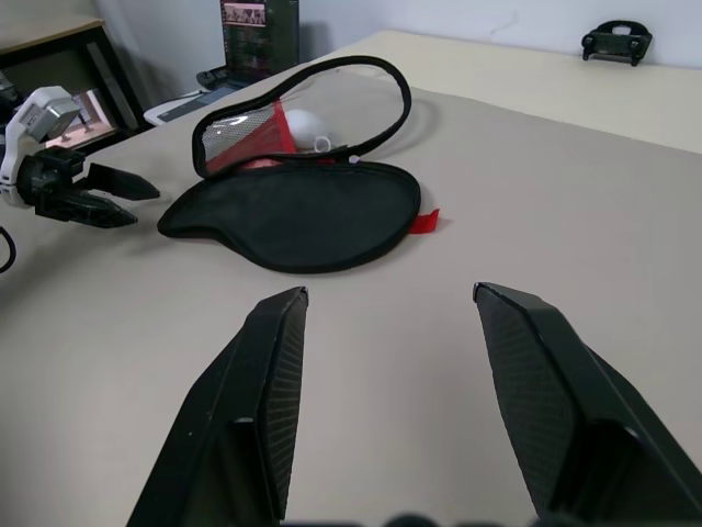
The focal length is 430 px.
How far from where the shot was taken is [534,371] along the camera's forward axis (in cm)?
7.2

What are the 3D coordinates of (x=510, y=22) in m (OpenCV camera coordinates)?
(0.271, -0.405, 0.706)

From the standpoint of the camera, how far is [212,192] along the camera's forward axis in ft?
1.593

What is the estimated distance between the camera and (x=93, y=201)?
16.54 inches

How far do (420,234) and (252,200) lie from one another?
18.7cm

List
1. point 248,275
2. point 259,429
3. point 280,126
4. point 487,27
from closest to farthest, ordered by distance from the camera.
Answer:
point 259,429
point 248,275
point 280,126
point 487,27

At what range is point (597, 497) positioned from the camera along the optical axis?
0.211ft

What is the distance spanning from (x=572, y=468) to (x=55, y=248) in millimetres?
521

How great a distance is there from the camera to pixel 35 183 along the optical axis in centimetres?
39.9

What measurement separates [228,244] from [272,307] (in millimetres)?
340

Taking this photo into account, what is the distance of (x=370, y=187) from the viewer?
1.428ft

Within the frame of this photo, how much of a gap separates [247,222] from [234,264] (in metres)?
0.055

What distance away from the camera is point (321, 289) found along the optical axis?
34.7cm

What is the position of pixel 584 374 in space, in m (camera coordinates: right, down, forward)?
(0.036, 0.016, 0.065)

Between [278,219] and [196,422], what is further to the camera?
[278,219]

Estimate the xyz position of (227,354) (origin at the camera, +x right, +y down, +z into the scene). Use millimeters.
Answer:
(-20, 14, 71)

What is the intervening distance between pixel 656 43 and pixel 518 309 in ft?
2.278

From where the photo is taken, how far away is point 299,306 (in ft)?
0.306

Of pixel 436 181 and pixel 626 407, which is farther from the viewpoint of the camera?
pixel 436 181

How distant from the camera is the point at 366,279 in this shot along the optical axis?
347 mm

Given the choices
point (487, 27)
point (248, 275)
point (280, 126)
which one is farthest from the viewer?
point (487, 27)

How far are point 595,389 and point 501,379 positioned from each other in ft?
0.088

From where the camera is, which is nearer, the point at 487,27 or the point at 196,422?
the point at 196,422
